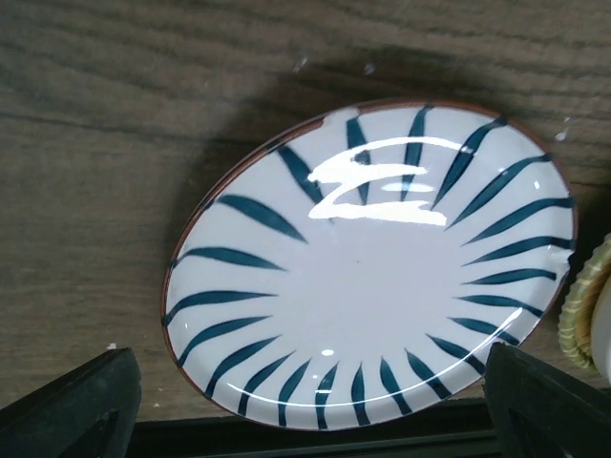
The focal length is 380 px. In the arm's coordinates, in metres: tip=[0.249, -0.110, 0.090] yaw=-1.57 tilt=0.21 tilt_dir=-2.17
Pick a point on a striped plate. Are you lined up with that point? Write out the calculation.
Striped plate: at (348, 274)
Where the gripper would land: (280, 222)
Error right in the image ~ 0.032 m
Error up in the image ~ -0.034 m
Image right, in the arm's axes = (cos(yaw), sin(yaw)) = (cos(-1.57), sin(-1.57)) = (0.001, -1.000)
Image up, in the arm's axes = (-sin(yaw), cos(yaw)) = (1.000, 0.001)
Move = error right * image right + error up * image up = 0.032 * (0.001, -1.000) + (-0.034) * (1.000, 0.001) = (-0.034, -0.032) m
Target = tip + move = (0.249, -0.110) + (-0.034, -0.032) = (0.215, -0.142) m
Length of the move = sqrt((-0.034)**2 + (-0.032)**2) = 0.047 m
Lined up (within 0.02 m)? 0.047 >= 0.02, so no
